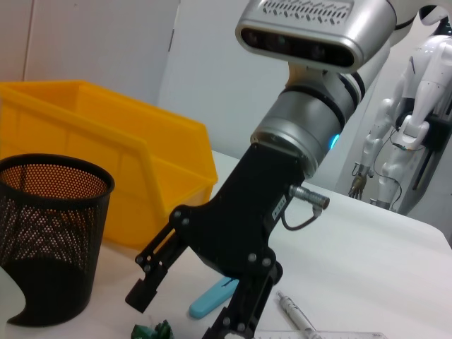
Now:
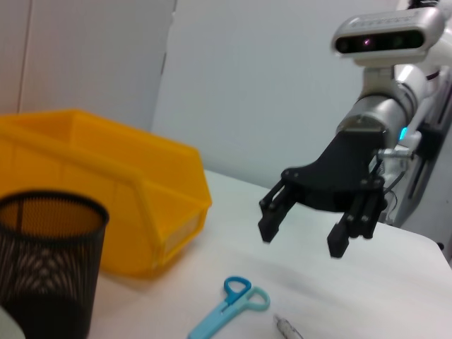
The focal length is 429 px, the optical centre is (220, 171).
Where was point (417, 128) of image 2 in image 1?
[425, 119]
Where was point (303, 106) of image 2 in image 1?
hidden
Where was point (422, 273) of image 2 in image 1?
[427, 259]
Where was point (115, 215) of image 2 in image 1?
[120, 185]
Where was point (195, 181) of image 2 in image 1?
[201, 157]
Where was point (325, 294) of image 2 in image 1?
[329, 274]
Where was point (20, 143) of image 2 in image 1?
[25, 109]
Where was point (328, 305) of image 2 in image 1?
[331, 285]
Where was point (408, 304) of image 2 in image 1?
[412, 288]
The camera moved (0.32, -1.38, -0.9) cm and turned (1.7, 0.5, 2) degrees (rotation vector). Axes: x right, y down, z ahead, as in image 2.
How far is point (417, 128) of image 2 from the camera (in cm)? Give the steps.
In image 1: (425, 119)
Lens distortion: small
With the camera's turn undone = (425, 119) rotated by (-1.7, -0.5, -2) degrees = (418, 125)
Shift in y = 125 - 128 = -3 px, too small to triangulate
Depth by eye ≈ 186.3 cm
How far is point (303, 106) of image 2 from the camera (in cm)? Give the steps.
In image 1: hidden, so can't triangulate
Depth by eye ≈ 82.9 cm
